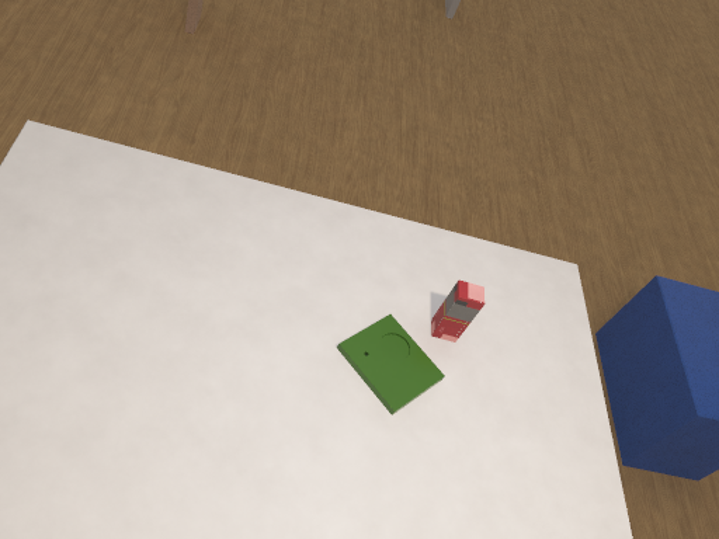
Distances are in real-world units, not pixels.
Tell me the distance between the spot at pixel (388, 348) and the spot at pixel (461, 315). 127 mm
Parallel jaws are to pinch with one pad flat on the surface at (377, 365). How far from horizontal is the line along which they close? 90°
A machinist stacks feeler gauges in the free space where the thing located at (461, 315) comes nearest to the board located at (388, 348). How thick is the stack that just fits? 42 mm
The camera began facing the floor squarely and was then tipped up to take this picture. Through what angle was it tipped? 42°
